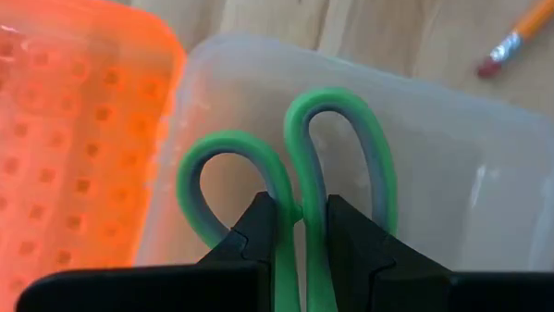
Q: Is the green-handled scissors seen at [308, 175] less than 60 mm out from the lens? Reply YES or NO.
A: NO.
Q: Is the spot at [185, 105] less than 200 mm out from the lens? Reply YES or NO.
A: YES.
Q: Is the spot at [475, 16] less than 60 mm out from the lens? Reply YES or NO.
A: NO.
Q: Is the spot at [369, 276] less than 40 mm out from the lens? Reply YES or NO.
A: NO.
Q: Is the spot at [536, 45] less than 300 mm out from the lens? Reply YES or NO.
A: YES.
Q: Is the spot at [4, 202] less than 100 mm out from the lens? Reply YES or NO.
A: NO.
